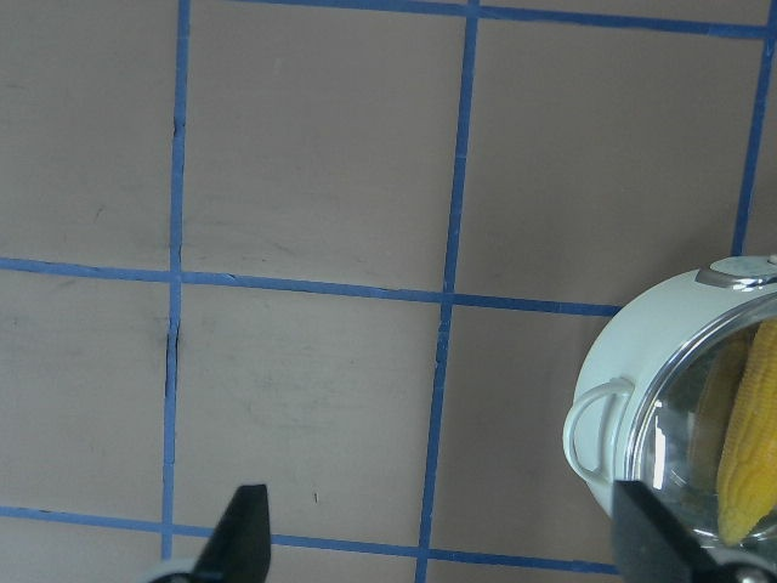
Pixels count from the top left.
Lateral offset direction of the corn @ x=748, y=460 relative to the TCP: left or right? Right
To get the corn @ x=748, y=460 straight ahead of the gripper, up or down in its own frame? Down
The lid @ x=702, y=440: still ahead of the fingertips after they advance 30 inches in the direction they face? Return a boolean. False
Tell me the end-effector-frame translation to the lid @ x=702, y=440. Right by 24 centimeters / down by 10 centimeters / forward by 29 centimeters
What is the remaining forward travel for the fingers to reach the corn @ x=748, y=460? Roughly 24 centimeters
